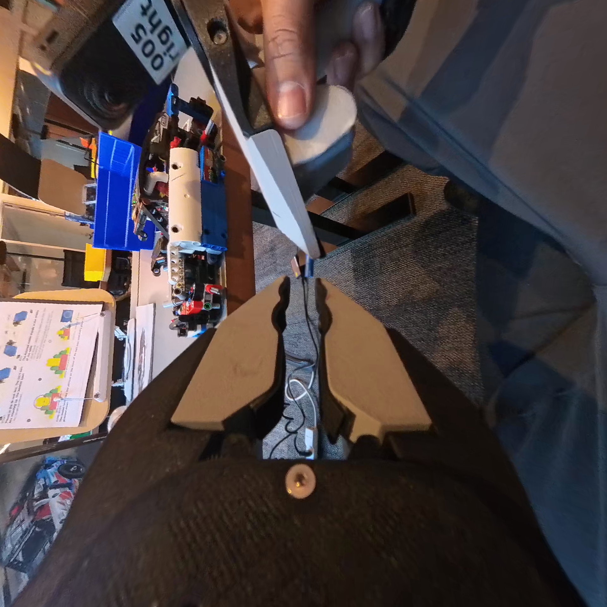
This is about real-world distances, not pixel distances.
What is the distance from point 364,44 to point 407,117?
133 mm

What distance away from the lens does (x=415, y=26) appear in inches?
8.41

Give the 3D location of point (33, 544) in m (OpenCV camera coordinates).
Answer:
(-0.578, 0.516, 0.545)

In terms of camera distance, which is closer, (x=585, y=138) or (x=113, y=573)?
(x=113, y=573)

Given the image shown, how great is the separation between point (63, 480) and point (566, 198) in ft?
3.12

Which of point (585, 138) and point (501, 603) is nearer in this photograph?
point (501, 603)

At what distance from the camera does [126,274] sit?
2.08m

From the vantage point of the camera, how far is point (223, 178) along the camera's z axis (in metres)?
0.26

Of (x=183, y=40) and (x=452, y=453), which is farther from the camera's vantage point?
(x=183, y=40)

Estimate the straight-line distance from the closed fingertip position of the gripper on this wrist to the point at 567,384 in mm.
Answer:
205

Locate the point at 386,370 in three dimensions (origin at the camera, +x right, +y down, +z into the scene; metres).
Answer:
(0.025, 0.021, 0.078)

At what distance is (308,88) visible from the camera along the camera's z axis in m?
0.12

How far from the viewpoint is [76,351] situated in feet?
1.99

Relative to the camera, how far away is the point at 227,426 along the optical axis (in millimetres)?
64

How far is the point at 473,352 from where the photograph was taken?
671 mm

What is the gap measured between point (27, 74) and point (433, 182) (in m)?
6.82

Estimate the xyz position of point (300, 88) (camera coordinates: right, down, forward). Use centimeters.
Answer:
(-0.1, -9.6, 11.4)

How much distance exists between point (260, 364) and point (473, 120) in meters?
0.24

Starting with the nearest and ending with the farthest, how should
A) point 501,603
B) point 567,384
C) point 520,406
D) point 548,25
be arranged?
point 501,603
point 548,25
point 567,384
point 520,406

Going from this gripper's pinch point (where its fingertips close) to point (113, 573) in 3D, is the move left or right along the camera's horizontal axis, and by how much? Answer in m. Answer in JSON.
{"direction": "left", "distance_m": 0.029}

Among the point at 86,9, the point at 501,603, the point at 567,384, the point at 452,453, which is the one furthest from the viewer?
the point at 567,384

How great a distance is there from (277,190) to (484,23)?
0.20 meters

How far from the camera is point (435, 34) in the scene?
20.2 cm

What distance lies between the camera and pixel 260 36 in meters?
0.13

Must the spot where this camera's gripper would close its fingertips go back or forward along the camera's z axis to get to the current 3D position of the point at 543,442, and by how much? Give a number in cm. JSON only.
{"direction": "forward", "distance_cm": 2.1}

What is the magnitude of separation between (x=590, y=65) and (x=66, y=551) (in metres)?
0.28

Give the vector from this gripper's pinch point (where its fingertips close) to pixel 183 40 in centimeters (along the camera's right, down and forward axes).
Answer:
(-7.4, -14.8, 0.6)
